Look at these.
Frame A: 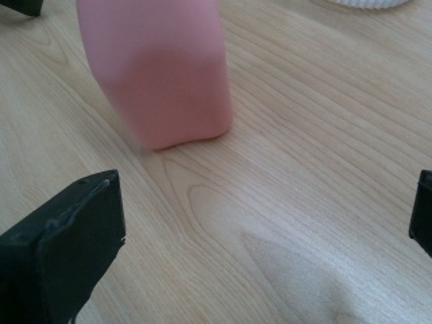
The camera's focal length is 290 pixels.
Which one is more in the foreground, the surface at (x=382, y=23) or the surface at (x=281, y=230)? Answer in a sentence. Between the surface at (x=281, y=230) and the surface at (x=382, y=23), the nearer to the camera turns out to be the surface at (x=281, y=230).
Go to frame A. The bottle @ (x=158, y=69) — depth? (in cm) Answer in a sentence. Along the camera's viewing axis, the bottle @ (x=158, y=69) is 14.2 cm out.
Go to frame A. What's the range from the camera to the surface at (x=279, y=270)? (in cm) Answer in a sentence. Looking through the camera, the surface at (x=279, y=270) is about 14.4 cm away.
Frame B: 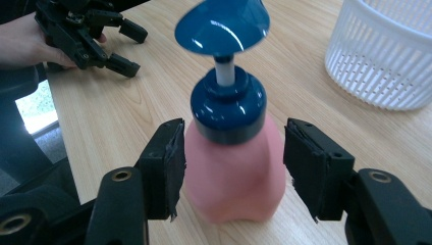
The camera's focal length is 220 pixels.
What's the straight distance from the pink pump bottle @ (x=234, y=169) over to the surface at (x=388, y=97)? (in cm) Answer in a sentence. A straight line from the pink pump bottle @ (x=234, y=169) to the surface at (x=388, y=97) would be 19.5 cm long.
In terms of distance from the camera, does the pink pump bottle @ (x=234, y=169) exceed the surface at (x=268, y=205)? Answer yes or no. no
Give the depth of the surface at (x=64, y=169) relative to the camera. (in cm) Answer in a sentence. The depth of the surface at (x=64, y=169) is 32.2 cm.
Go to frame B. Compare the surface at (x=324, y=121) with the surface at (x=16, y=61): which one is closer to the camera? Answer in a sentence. The nearer to the camera, of the surface at (x=324, y=121) and the surface at (x=16, y=61), is the surface at (x=324, y=121).
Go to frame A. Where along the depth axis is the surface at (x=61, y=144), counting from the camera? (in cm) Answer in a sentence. The range from the camera to the surface at (x=61, y=144) is 21.2 cm.
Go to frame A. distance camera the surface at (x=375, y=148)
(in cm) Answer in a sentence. The camera is separated from the surface at (x=375, y=148) by 17.2 cm.
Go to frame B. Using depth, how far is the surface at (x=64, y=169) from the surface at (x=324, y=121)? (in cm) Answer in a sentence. The surface at (x=64, y=169) and the surface at (x=324, y=121) sit about 35.6 cm from each other.
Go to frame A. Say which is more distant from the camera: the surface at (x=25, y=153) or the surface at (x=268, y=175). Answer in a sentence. Between the surface at (x=25, y=153) and the surface at (x=268, y=175), the one lying at greater depth is the surface at (x=25, y=153).
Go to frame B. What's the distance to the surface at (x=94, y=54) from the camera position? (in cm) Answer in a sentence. From the lens, the surface at (x=94, y=54) is about 27.9 cm away.
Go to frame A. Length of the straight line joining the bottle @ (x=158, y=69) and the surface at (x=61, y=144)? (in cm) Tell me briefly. Straight-line distance, the bottle @ (x=158, y=69) to the surface at (x=61, y=144): 11.1 cm.
